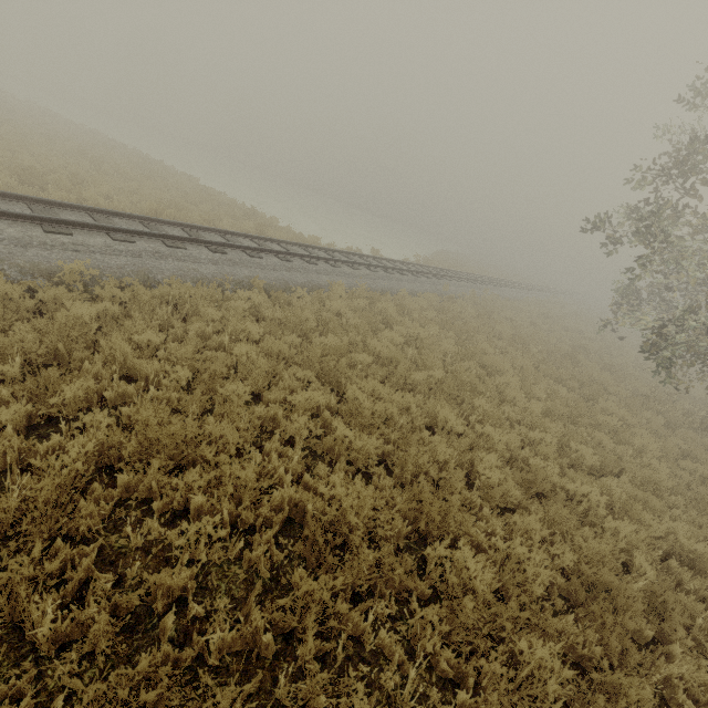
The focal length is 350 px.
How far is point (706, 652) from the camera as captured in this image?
4.51 m

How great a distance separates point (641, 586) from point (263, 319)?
321 inches

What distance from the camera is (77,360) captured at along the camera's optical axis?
514 centimetres

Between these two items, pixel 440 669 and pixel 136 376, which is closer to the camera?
pixel 440 669

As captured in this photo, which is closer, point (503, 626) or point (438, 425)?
point (503, 626)

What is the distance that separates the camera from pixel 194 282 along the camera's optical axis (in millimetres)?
8508

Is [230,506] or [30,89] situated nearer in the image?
[230,506]

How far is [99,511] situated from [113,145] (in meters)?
29.1

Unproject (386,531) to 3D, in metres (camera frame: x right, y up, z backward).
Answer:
(0.37, -2.02, -4.02)

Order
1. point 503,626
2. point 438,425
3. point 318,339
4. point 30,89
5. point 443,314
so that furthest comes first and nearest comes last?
point 30,89 > point 443,314 > point 318,339 > point 438,425 > point 503,626

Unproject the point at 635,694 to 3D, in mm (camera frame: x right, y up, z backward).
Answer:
(2566, -3101, -3227)

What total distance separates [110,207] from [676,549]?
54.2ft

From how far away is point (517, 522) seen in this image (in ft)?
15.4

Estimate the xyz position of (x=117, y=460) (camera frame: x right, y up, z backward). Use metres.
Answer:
(-2.68, -1.21, -4.01)

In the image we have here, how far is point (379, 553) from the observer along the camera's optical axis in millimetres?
3484

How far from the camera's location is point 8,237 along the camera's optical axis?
679 cm

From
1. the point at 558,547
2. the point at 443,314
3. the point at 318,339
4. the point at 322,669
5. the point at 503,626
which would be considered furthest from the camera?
the point at 443,314

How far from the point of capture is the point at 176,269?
8547mm

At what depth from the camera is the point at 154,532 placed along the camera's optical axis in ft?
11.4

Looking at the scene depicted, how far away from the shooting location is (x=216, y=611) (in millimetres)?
3164

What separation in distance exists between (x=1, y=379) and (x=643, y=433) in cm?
1370

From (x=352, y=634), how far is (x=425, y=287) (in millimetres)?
15849
